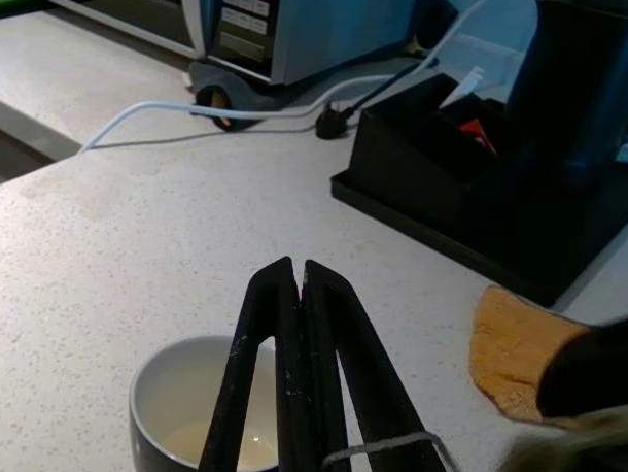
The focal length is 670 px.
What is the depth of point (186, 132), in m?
0.75
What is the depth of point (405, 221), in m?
0.62
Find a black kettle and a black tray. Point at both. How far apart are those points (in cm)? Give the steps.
Black kettle: pixel (594, 73), depth ~ 66.2 cm
Black tray: pixel (508, 239), depth ~ 62.0 cm
Offset in the image plane ~ 20.0 cm
Depth offset = 66.2 - 62.0 = 4.2 cm
Straight-line distance = sqrt(offset in the image plane**2 + depth offset**2) = sqrt(20.0**2 + 4.2**2) = 20.4 cm
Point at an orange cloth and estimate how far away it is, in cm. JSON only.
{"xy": [513, 351], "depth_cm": 50.0}
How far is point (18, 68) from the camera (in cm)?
85.3
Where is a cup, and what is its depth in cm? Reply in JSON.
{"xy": [187, 403], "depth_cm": 33.8}
